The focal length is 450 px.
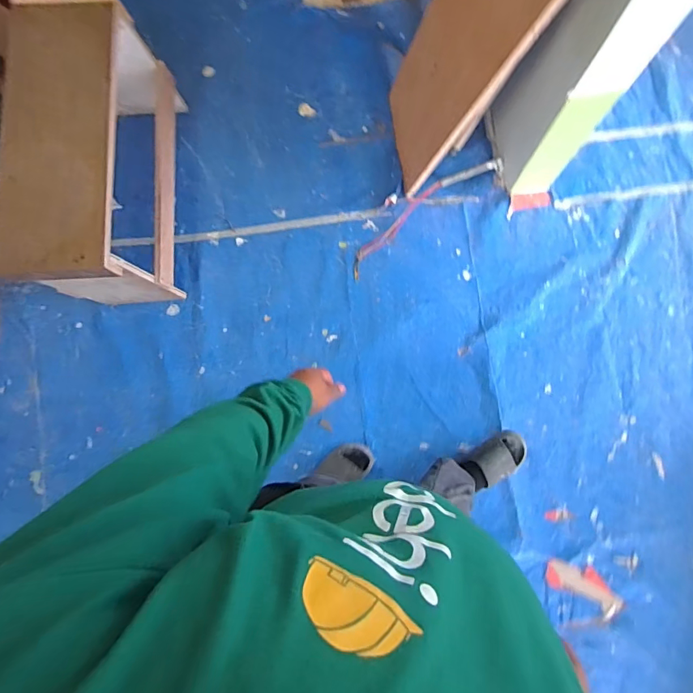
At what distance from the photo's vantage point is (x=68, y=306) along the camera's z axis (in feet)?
4.905

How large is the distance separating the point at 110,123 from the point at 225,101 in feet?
1.873

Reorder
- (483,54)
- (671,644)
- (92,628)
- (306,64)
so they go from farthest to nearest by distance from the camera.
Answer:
(306,64) → (671,644) → (483,54) → (92,628)

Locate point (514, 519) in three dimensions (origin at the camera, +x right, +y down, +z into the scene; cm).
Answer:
(49.3, 49.8, 130.6)

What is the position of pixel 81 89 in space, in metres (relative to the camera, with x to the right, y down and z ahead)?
(-0.628, -0.619, 1.104)

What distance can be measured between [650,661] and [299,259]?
155.8cm

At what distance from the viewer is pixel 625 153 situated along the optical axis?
1429mm

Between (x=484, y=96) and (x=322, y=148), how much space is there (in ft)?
2.182

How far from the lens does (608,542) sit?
4.244 feet

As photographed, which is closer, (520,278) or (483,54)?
(483,54)

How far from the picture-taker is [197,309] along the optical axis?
4.846 feet

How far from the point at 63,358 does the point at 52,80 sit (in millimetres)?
799

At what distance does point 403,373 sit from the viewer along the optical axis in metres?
1.414

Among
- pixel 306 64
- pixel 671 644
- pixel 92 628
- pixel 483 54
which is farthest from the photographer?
pixel 306 64

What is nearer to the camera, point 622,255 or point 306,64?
point 622,255

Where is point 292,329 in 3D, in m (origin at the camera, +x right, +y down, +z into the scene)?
(-0.165, -0.060, 1.455)

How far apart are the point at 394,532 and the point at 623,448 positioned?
127.2 cm

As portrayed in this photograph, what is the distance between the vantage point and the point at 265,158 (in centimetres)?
152.4

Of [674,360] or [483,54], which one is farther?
[674,360]

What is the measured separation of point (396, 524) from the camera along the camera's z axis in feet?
1.166

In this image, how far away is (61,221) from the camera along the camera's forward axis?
106.2 centimetres

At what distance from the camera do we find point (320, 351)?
1.439m

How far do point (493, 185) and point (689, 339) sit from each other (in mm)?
795
